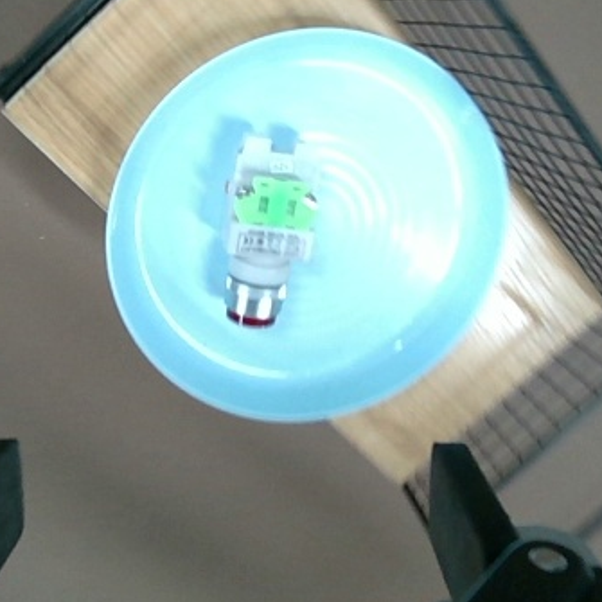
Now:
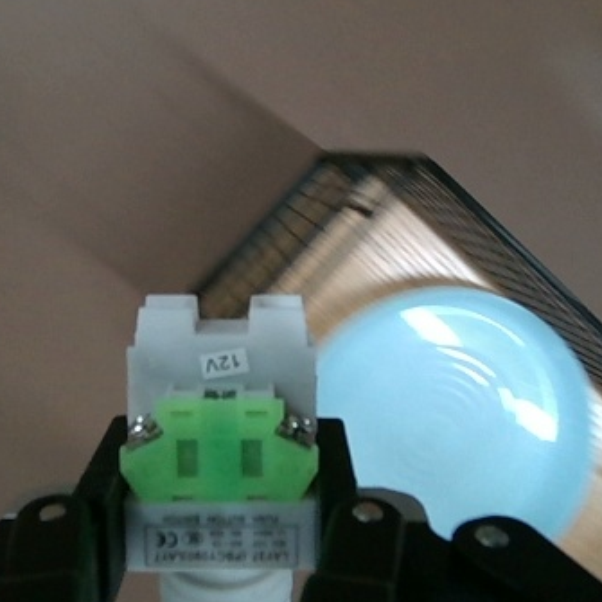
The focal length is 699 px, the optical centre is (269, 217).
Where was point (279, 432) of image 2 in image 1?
moved
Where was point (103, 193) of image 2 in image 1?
out of view
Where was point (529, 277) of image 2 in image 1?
[450, 32]
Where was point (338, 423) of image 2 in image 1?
on the gripper
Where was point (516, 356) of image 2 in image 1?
[421, 134]
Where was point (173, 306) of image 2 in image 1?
moved
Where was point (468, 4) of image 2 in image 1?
out of view
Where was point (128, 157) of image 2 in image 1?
out of view
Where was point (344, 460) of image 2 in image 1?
on the gripper
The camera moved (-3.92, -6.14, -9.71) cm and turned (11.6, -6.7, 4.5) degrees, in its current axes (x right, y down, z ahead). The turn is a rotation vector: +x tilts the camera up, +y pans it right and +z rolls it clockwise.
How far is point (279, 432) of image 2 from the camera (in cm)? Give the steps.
Same point in image 1: it moved, so can't triangulate
Depth ≈ 13.2 cm
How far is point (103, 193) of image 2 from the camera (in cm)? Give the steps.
Same point in image 1: out of view, so can't triangulate
Depth ≈ 54.0 cm
